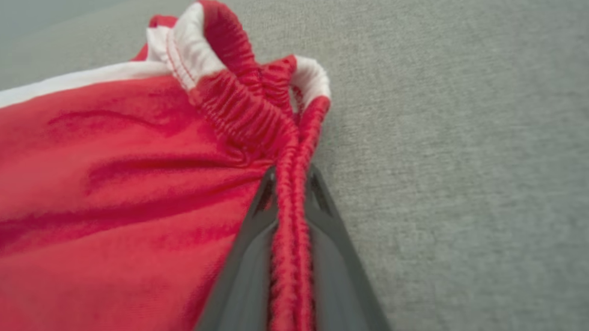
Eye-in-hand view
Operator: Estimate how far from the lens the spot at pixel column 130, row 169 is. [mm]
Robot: 110 millimetres
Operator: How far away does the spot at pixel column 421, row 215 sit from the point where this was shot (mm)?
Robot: 91 millimetres
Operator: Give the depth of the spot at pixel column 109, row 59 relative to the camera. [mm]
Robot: 195 millimetres
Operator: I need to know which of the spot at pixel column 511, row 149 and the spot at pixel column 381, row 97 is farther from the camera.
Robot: The spot at pixel column 381, row 97
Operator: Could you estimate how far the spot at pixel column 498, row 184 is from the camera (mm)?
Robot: 91 millimetres
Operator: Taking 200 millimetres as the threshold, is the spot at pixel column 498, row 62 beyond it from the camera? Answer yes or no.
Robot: No
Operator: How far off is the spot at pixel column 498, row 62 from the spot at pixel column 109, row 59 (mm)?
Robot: 225 millimetres
